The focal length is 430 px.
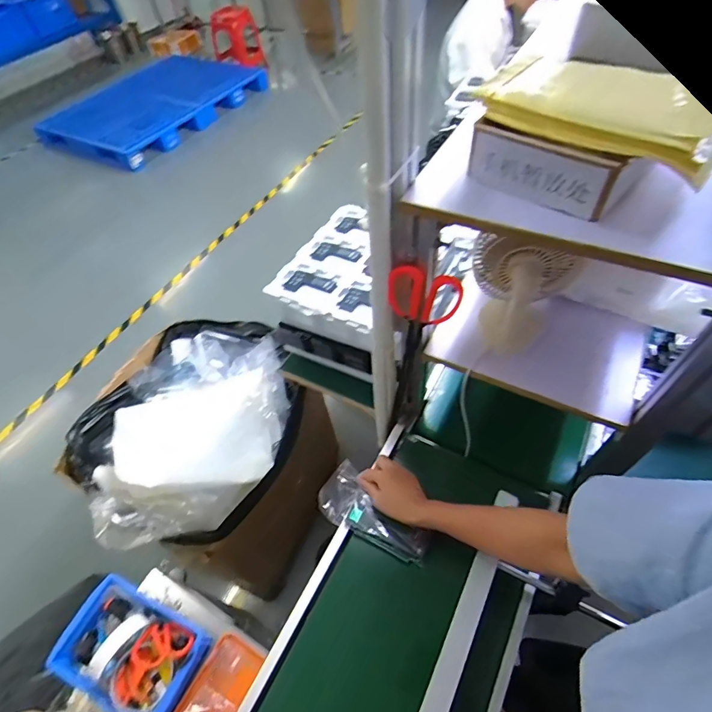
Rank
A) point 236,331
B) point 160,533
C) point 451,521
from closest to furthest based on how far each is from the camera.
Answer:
point 451,521, point 160,533, point 236,331

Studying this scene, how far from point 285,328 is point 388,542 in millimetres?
465

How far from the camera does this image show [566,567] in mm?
463

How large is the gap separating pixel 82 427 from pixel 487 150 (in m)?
1.119

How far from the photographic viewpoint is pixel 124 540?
889mm

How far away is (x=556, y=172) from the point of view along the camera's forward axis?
1.383ft

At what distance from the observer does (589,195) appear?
0.422 meters

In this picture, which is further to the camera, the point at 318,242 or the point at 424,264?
the point at 318,242

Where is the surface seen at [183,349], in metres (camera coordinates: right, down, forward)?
(-0.496, -0.018, 1.220)

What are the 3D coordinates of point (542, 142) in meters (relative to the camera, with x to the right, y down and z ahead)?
(0.186, -0.213, 0.423)

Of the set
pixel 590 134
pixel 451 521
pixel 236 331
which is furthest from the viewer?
pixel 236 331

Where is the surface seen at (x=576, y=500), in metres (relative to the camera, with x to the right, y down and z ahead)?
(0.231, 0.151, 0.445)

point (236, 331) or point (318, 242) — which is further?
point (236, 331)

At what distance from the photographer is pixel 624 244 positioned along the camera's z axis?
441 millimetres

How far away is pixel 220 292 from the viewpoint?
2433 millimetres

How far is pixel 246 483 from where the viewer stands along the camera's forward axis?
95.1cm

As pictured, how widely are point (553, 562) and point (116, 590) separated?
63.6cm

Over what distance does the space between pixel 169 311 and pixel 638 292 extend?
2193 millimetres

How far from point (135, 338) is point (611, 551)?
7.030ft

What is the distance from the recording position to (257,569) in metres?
1.343

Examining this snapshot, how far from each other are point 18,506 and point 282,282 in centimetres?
169.1

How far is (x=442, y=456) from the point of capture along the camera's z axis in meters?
0.764
